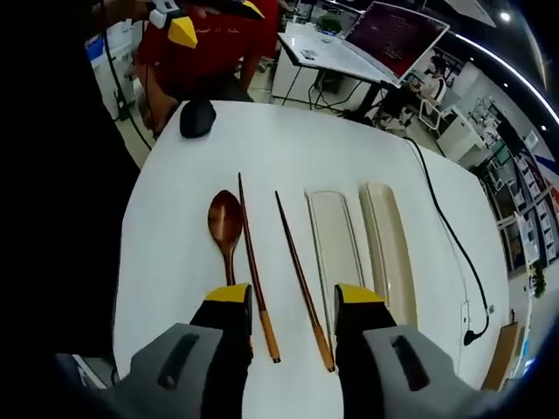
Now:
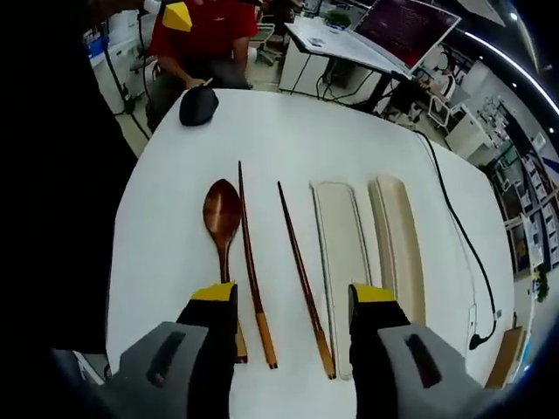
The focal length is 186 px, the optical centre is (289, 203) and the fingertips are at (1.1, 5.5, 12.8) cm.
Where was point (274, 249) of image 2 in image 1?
[274, 254]
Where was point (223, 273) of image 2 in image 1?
[228, 277]
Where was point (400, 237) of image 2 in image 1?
[390, 241]
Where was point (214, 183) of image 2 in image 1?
[217, 194]
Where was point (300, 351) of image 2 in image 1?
[300, 346]
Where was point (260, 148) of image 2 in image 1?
[258, 160]
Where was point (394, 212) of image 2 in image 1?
[383, 217]
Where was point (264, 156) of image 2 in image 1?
[261, 167]
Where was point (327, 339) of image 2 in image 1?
[325, 334]
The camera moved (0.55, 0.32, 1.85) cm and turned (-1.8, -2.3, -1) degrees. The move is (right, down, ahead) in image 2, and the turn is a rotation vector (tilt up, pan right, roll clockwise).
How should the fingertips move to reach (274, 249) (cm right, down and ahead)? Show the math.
Match in image 1: (274, 254)
Lens distortion: small
With the camera's turn undone = (274, 254) rotated by (1.8, 2.3, 1) degrees = (281, 247)
Disparity in x = 281 - 274 = 7 px, too small to triangulate
Depth ~ 18.2 cm
Right of the camera = (x - centre x) * depth / focal length = (274 - 289) * 18.2 / 186 = -1.5 cm
Down from the camera = (y - centre y) * depth / focal length = (249 - 203) * 18.2 / 186 = 4.5 cm
Offset = (right, down, depth) - fingertips = (-1.5, 4.5, 18.2) - (1.1, 5.5, 12.8) = (-2.6, -1.0, 5.4) cm
Between the fingers? no
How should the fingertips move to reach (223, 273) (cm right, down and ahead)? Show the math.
Match in image 1: (228, 277)
Lens distortion: small
With the camera's turn undone = (228, 277) rotated by (1.8, 2.3, 1) degrees = (236, 268)
Disparity in x = 236 - 223 = 13 px
Pixels from centre = 236 - 289 = -53 px
Depth = (focal length * move right - pixels from centre * move ahead) / disparity = (186 * 0.55 - (-53) * 1.85) / 13 = (102.3 - (-98.05)) / 13 = 200.35 / 13 = 15.4 cm
Right of the camera ~ -6.1 cm
Down from the camera ~ 6.4 cm
Offset = (right, down, depth) - fingertips = (-6.1, 6.4, 15.4) - (1.1, 5.5, 12.8) = (-7.2, 0.9, 2.6) cm
Between the fingers? no
